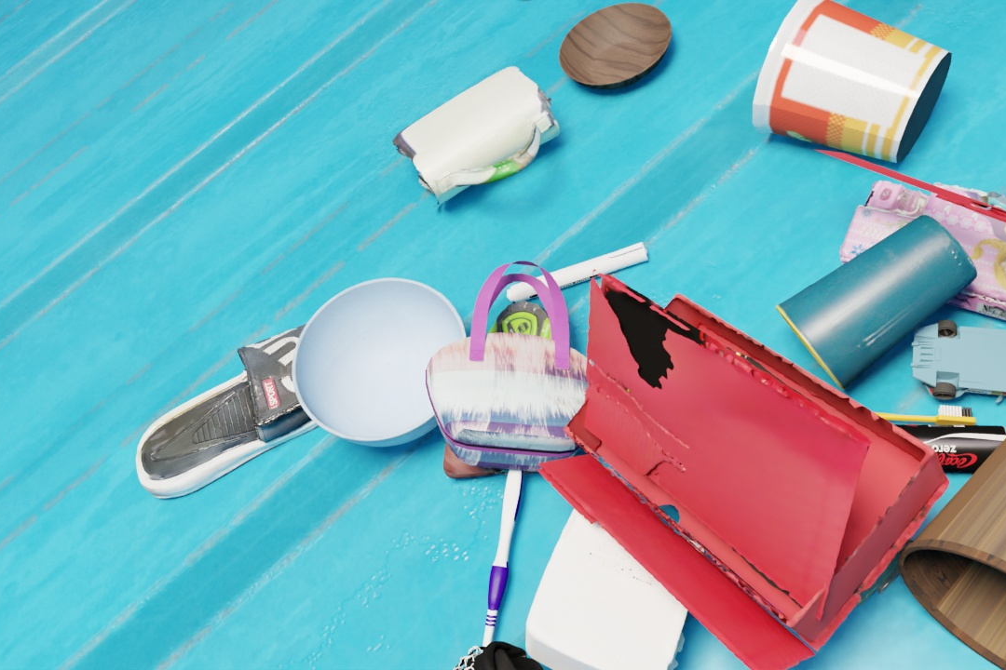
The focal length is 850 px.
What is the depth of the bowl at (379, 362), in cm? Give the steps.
Endpoints: (300, 335), (465, 334)
True size ≈ 14.3 cm
Apparent size = √((465 - 300)² + (335 - 334)²) = 165 px
Depth = focal length × true size / apparent size = 850 × 14.3 / 165 = 73.7 cm
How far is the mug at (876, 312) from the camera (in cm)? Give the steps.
Endpoints: (807, 349), (955, 239)
True size ≈ 13.4 cm
Apparent size = √((955 - 807)² + (349 - 239)²) = 184 px
Depth = focal length × true size / apparent size = 850 × 13.4 / 184 = 61.9 cm
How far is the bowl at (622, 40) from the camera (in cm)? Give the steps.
Endpoints: (560, 45), (669, 45)
True size ≈ 11.4 cm
Apparent size = 669 - 560 = 109 px
Depth = focal length × true size / apparent size = 850 × 11.4 / 109 = 88.9 cm
